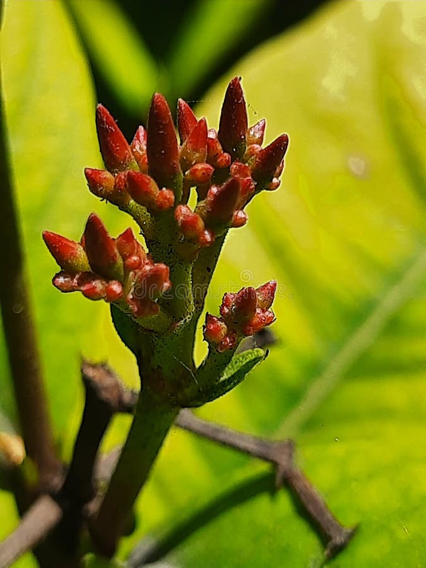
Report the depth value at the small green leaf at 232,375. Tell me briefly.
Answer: It's about 10.8 cm away.
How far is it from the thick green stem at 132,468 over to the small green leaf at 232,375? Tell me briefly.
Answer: I'd say 1.6 cm.
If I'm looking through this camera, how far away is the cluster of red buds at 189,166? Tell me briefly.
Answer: 10.1 cm from the camera.
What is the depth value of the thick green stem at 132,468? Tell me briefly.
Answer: 11.7 cm from the camera.
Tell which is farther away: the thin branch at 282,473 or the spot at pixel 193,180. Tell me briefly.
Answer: The thin branch at 282,473 sits farther back.
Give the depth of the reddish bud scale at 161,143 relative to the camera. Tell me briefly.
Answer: I'd say 9.8 cm.
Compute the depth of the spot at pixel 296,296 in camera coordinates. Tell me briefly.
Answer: Close to 17.6 cm.
